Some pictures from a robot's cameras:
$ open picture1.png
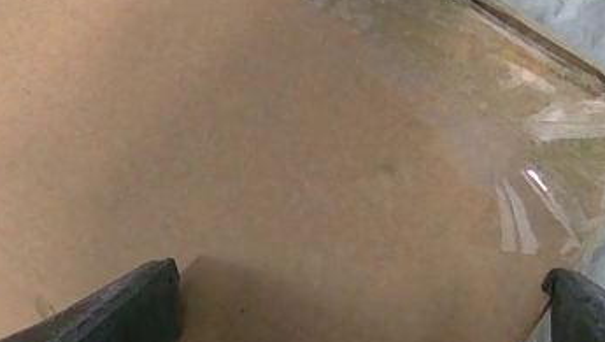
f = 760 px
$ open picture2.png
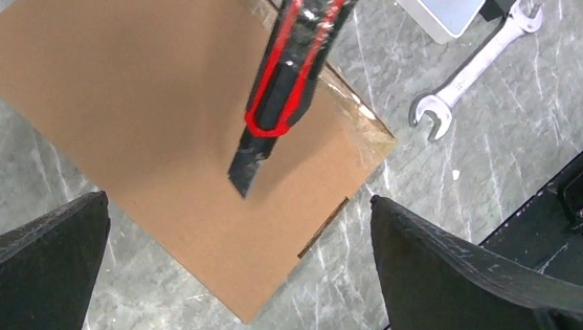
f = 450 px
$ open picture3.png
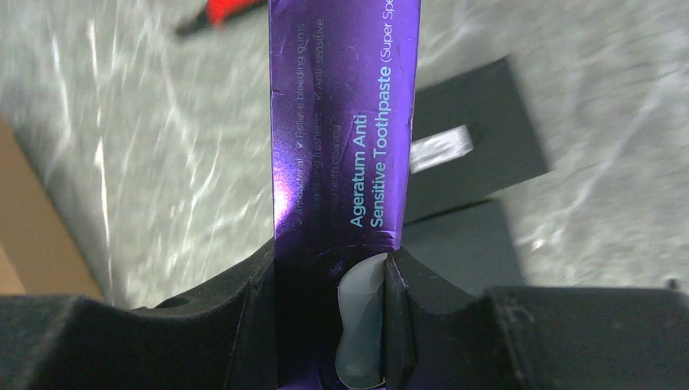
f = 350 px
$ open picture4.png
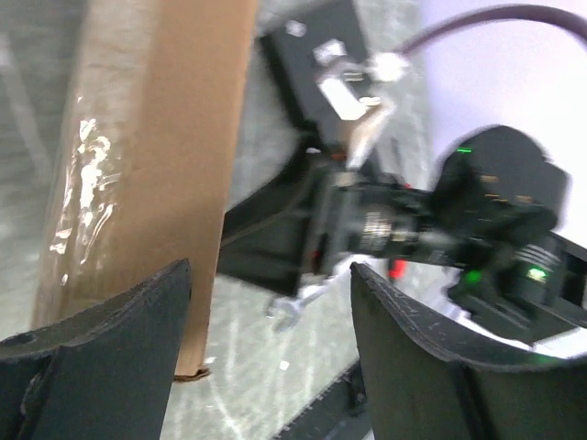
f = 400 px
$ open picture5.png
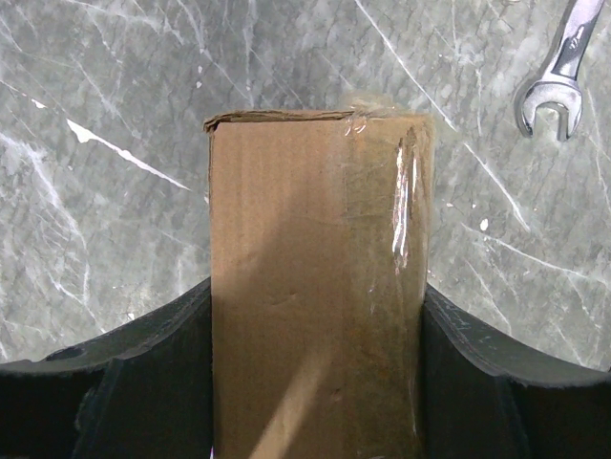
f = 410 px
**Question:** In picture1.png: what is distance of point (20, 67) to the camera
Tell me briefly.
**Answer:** Roughly 173mm from the viewpoint.

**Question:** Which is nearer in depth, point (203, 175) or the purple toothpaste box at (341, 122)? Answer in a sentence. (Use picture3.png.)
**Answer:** It's the purple toothpaste box at (341, 122).

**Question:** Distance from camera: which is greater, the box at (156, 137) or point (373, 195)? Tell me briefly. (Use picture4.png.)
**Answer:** Point (373, 195), I'd say.

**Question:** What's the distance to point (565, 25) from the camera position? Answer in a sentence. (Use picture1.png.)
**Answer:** I'd say 218mm.

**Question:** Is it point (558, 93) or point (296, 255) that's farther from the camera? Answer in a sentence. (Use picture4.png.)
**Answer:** Point (558, 93) is more distant.

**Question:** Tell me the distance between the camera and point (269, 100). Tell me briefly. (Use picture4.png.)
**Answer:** Roughly 421mm.

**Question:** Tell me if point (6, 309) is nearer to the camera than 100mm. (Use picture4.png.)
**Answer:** no

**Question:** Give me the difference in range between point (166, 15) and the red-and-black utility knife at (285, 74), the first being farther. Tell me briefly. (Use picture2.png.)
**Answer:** Something like 72mm.

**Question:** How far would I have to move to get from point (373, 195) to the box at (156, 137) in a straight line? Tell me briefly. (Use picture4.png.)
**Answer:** About 161mm.

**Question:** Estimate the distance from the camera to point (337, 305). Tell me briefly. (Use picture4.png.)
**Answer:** 522mm, roughly.

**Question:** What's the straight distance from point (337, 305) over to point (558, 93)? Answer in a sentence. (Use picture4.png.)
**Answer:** The distance is about 467mm.

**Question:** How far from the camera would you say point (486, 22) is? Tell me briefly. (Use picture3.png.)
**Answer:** Approximately 304mm.

